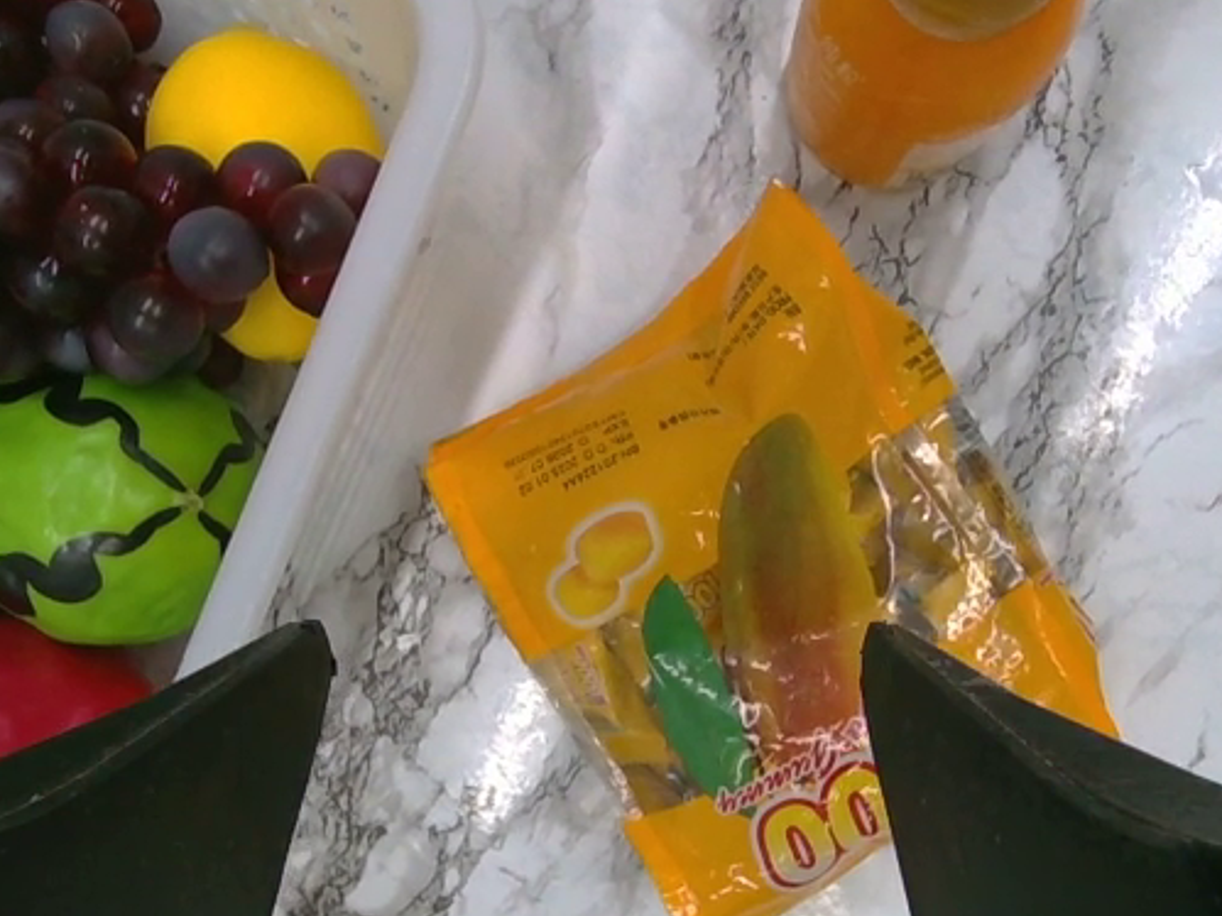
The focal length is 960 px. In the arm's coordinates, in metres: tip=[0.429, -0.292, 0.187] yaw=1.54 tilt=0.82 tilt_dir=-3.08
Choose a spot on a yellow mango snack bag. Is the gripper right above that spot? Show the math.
Yellow mango snack bag: at (686, 525)
Spot straight below the gripper: (640, 579)
Error right in the image ~ 0.011 m
Error up in the image ~ 0.012 m
Image right, in the arm's axes = (cos(yaw), sin(yaw)) = (cos(1.54), sin(1.54)) = (0.031, 1.000)
Image up, in the arm's axes = (-sin(yaw), cos(yaw)) = (-1.000, 0.031)
Move = error right * image right + error up * image up = 0.011 * (0.031, 1.000) + 0.012 * (-1.000, 0.031) = (-0.012, 0.011) m
Goal = tip + move = (0.429, -0.292) + (-0.012, 0.011) = (0.417, -0.281) m
Length of the move = sqrt((-0.012)**2 + 0.011**2) = 0.016 m
Lined up (within 0.02 m)? 0.016 < 0.02, so yes
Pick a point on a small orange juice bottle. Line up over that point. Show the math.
Small orange juice bottle: at (936, 28)
Spot straight below the gripper: (640, 579)
Error right in the image ~ 0.063 m
Error up in the image ~ 0.116 m
Image right, in the arm's axes = (cos(yaw), sin(yaw)) = (cos(1.54), sin(1.54)) = (0.031, 1.000)
Image up, in the arm's axes = (-sin(yaw), cos(yaw)) = (-1.000, 0.031)
Move = error right * image right + error up * image up = 0.063 * (0.031, 1.000) + 0.116 * (-1.000, 0.031) = (-0.114, 0.067) m
Goal = tip + move = (0.429, -0.292) + (-0.114, 0.067) = (0.315, -0.225) m
Length of the move = sqrt((-0.114)**2 + 0.067**2) = 0.132 m
Lined up before moving (within 0.02 m)? 0.132 >= 0.02, so no
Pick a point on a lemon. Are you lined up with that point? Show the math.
Lemon: at (246, 84)
Spot straight below the gripper: (640, 579)
Error right in the image ~ -0.098 m
Error up in the image ~ 0.123 m
Image right, in the arm's axes = (cos(yaw), sin(yaw)) = (cos(1.54), sin(1.54)) = (0.031, 1.000)
Image up, in the arm's axes = (-sin(yaw), cos(yaw)) = (-1.000, 0.031)
Move = error right * image right + error up * image up = -0.098 * (0.031, 1.000) + 0.123 * (-1.000, 0.031) = (-0.126, -0.094) m
Goal = tip + move = (0.429, -0.292) + (-0.126, -0.094) = (0.303, -0.386) m
Length of the move = sqrt((-0.126)**2 + (-0.094)**2) = 0.157 m
Lined up (within 0.02 m)? 0.157 >= 0.02, so no
